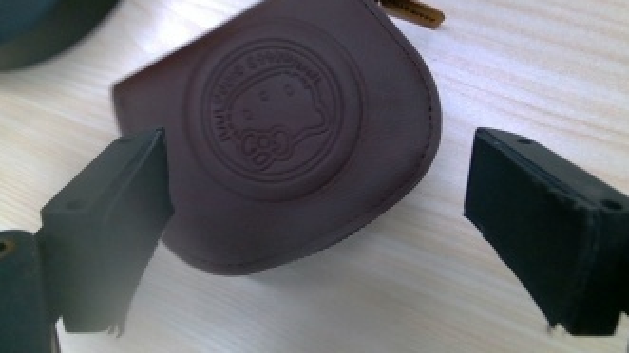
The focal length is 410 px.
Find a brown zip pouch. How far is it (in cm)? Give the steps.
Pixel: (293, 103)
Edges: (240, 16), (359, 226)
Size in the image = sqrt((359 - 240)^2 + (226 - 16)^2) = 241 px
Physical size ≈ 8.1 cm
Distance = focal length * physical size / size in the image = 410 * 8.1 / 241 = 13.8 cm
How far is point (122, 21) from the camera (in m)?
0.18
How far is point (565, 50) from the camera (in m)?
0.15
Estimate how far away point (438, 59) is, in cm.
15.7
